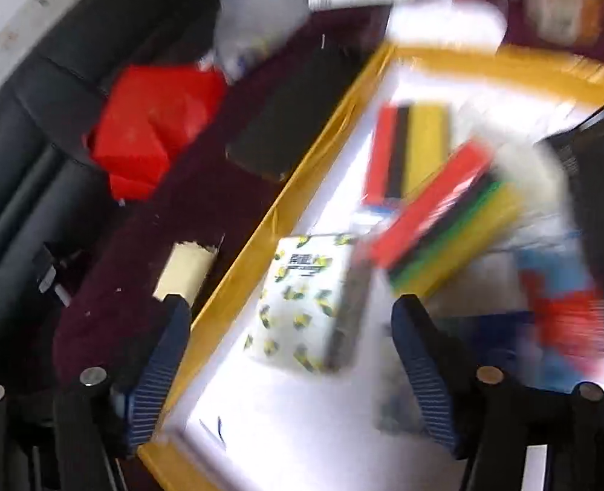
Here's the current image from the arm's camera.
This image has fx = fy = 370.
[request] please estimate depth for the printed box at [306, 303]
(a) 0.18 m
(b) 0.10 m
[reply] (a)
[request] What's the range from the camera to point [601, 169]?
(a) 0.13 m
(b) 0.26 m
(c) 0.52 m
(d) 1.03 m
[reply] (a)
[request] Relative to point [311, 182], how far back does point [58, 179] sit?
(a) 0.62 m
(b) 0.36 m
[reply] (a)
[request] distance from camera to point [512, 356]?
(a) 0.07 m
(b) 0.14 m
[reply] (b)
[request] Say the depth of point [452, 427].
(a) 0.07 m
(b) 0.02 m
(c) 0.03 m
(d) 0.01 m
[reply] (a)
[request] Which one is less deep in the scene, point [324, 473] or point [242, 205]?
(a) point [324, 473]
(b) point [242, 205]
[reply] (a)
